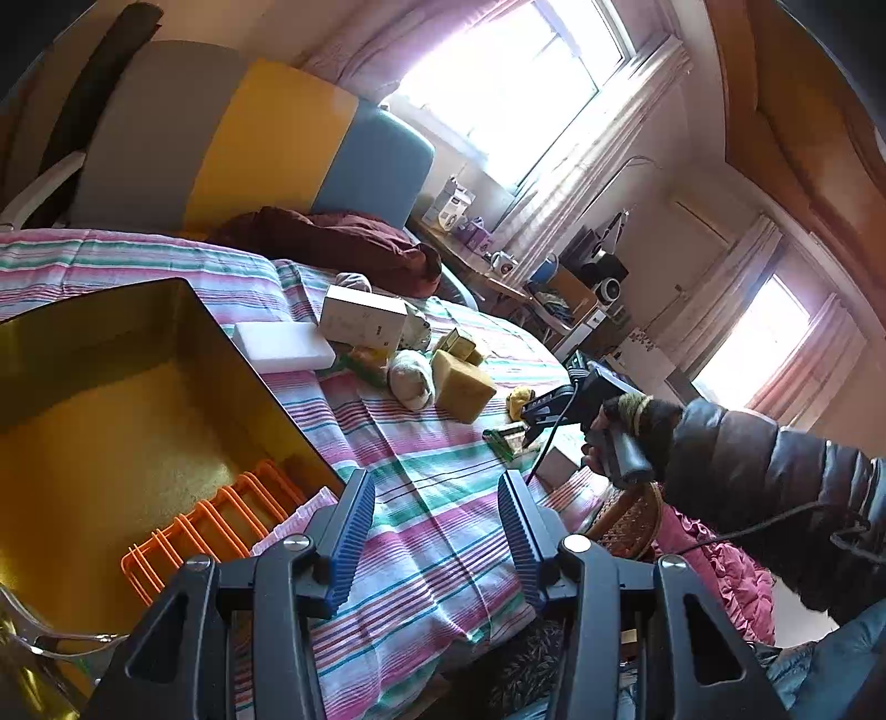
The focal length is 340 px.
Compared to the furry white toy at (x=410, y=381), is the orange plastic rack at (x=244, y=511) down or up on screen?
down
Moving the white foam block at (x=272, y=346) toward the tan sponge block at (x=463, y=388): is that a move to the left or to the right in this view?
right
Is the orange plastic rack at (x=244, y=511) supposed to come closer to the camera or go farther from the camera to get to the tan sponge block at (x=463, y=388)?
farther
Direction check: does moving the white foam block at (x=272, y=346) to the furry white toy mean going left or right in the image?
right
